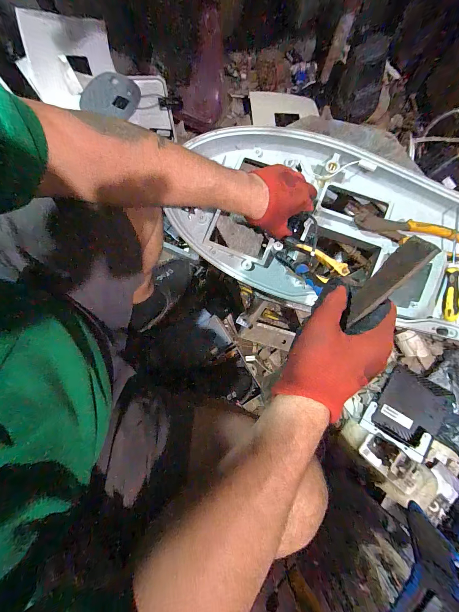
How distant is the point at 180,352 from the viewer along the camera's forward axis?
2.399 ft

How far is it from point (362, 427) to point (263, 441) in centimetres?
62.6

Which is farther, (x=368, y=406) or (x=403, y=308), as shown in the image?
(x=368, y=406)

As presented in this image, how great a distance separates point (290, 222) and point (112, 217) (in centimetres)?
28.9

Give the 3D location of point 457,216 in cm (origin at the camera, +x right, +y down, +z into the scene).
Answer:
(37.9, -14.9, 43.1)

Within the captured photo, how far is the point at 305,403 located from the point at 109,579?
0.697 ft

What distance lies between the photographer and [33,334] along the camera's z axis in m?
0.256

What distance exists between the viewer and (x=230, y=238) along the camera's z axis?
0.490m

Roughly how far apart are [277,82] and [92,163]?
3.665ft

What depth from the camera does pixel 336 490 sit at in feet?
2.247

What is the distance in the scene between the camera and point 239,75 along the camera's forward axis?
3.380ft

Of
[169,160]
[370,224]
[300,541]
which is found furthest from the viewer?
[370,224]

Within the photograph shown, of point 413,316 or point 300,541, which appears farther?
point 413,316

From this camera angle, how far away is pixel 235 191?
35.2 centimetres

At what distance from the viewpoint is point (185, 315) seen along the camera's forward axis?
2.584ft

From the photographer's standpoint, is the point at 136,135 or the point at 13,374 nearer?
the point at 13,374

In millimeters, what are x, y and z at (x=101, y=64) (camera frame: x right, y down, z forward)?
(-374, -708, 759)

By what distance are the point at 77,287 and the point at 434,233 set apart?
0.572m

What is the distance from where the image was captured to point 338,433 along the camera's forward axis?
29.05 inches

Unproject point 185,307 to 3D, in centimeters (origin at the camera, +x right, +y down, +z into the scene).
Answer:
(-13.5, 0.4, 79.5)

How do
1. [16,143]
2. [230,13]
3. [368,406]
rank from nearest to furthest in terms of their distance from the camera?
[16,143], [368,406], [230,13]

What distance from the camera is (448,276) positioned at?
414mm

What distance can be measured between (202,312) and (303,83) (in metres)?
0.963
